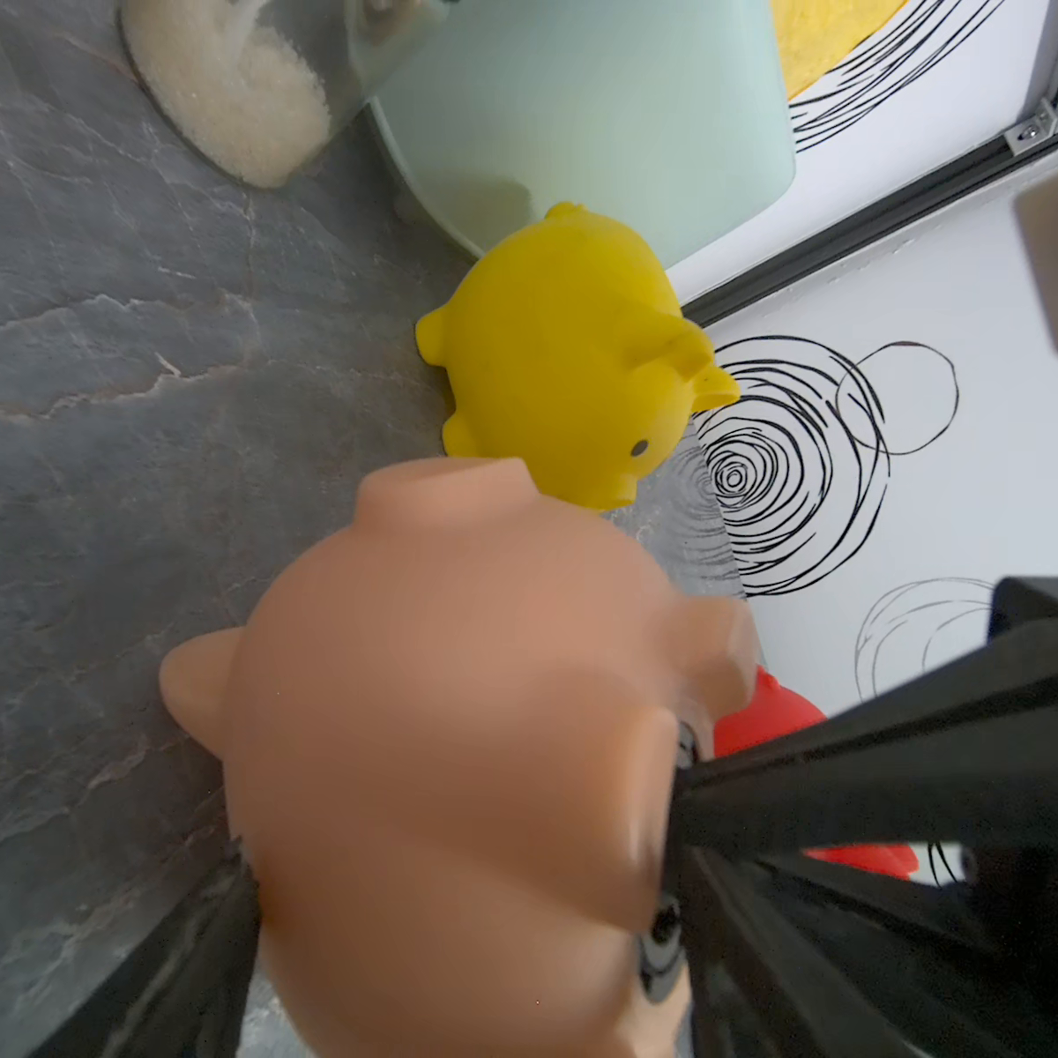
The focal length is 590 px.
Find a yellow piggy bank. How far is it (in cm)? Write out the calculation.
Pixel: (562, 339)
Edge pixels: (471, 271), (659, 463)
Apparent size = sqrt((659 - 471)^2 + (463 - 271)^2) = 269 px
Physical size ≈ 10.7 cm
Depth = focal length * physical size / apparent size = 590 * 10.7 / 269 = 23.5 cm
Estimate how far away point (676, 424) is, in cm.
23.8
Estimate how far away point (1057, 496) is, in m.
0.598
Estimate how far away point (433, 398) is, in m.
0.266
